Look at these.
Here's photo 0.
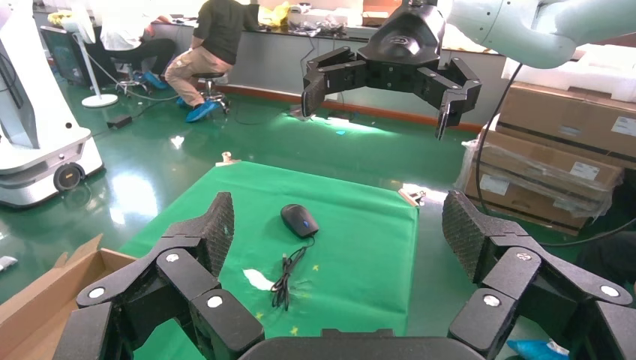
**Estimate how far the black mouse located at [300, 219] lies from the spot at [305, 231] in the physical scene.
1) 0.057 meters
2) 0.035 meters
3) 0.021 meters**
2

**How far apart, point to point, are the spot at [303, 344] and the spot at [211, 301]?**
0.029 meters

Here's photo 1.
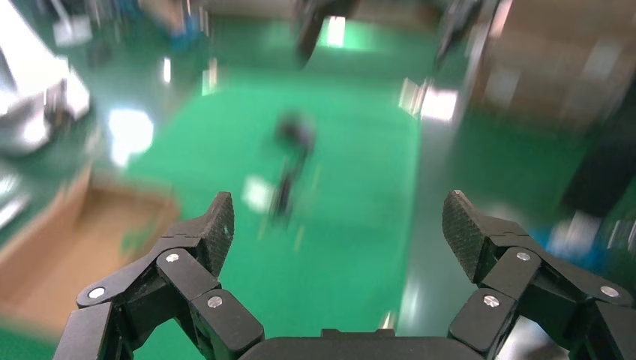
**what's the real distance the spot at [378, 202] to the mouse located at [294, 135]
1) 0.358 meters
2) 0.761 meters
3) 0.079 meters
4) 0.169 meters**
4

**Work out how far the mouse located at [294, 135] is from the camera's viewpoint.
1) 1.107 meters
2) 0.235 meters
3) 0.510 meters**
3

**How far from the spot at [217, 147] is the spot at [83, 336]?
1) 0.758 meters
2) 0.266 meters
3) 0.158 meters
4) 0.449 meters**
4

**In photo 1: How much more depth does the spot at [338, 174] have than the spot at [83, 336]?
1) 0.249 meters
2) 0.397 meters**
2

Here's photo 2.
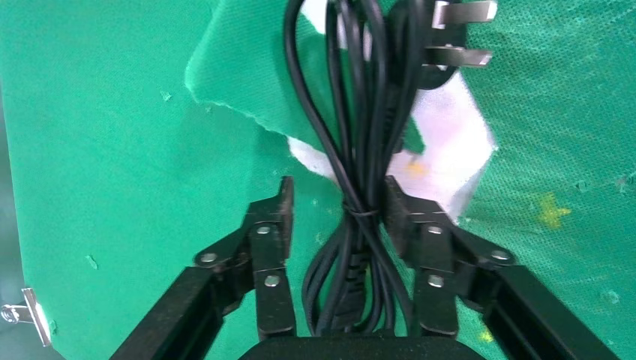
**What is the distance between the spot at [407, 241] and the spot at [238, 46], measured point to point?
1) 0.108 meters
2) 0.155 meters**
1

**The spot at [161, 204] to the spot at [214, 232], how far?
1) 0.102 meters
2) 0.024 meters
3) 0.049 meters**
3

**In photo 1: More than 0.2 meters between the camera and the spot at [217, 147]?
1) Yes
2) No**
1

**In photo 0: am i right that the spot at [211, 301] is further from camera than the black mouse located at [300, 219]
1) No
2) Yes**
1

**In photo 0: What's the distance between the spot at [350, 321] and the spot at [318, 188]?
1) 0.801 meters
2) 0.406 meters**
2

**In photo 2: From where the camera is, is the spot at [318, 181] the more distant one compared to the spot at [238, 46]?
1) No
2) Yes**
2

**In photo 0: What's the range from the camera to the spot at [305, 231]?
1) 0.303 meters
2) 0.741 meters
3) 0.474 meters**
2

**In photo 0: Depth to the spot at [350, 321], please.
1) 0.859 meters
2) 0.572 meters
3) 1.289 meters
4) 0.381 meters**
2

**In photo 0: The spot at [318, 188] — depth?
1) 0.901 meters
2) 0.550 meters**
1

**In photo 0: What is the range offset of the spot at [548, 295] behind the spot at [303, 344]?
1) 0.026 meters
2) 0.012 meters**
1

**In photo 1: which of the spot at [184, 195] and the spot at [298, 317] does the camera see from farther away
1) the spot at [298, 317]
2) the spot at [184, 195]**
2

